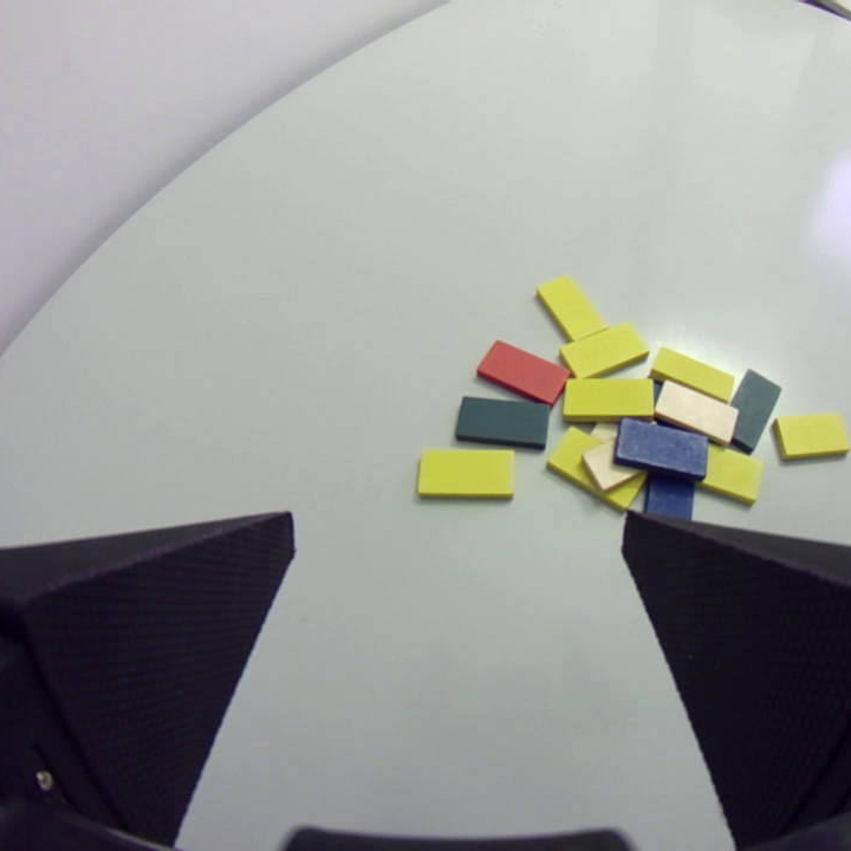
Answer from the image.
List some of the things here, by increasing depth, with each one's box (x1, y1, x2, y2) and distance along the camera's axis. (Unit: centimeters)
blue domino block: [644, 475, 695, 520]; 24.9 cm
yellow domino block: [700, 446, 764, 505]; 24.9 cm
dark green domino block: [730, 370, 781, 453]; 26.8 cm
yellow domino block: [560, 323, 649, 378]; 29.0 cm
yellow domino block: [537, 275, 605, 340]; 31.3 cm

